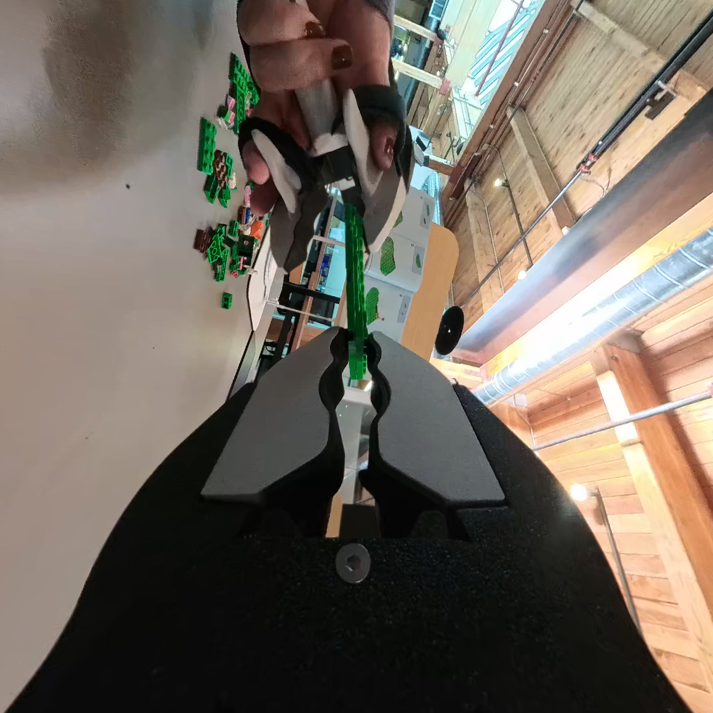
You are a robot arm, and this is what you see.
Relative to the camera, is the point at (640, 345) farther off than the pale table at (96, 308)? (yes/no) yes
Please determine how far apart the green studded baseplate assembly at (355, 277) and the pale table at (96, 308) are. 0.13 m
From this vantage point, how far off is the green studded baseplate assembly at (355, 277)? 0.13 m
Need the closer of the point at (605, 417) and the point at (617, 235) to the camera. the point at (617, 235)
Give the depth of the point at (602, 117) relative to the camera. 3.28 m
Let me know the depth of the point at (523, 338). 3.00 m
